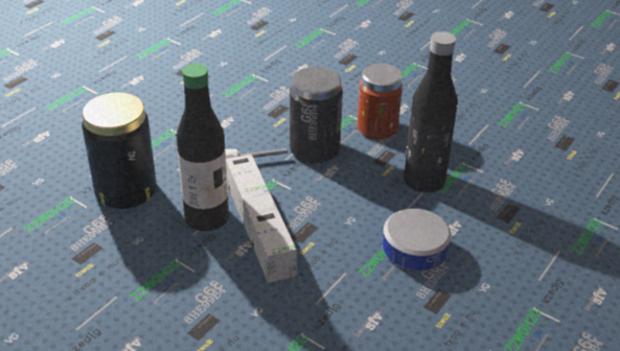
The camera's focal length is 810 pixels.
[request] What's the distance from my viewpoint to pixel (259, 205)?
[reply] 40.9 inches
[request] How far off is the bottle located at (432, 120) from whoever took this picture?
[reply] 41.6 inches
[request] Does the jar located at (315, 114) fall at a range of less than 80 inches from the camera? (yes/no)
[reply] Yes
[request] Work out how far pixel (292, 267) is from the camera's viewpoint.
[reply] 39.2 inches
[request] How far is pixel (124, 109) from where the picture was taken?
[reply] 40.9 inches
